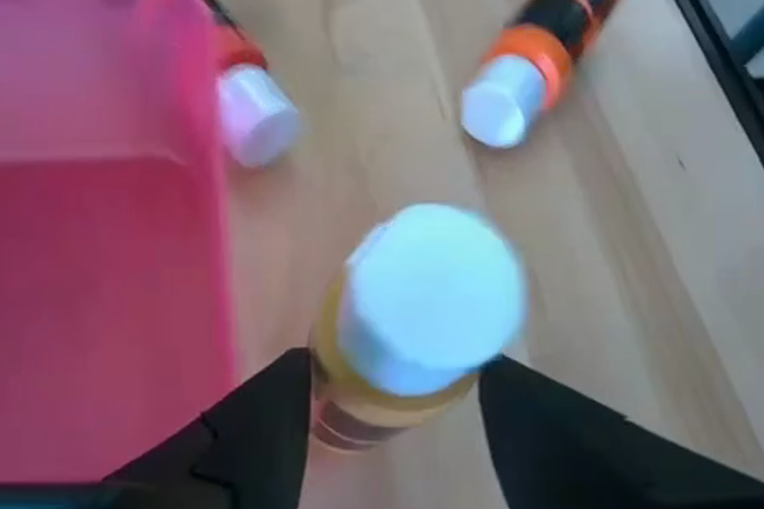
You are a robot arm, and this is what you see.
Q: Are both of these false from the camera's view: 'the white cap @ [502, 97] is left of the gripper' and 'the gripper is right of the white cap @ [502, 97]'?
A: yes
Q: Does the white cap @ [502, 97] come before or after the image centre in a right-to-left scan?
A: before
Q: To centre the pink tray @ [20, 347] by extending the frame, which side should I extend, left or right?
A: left
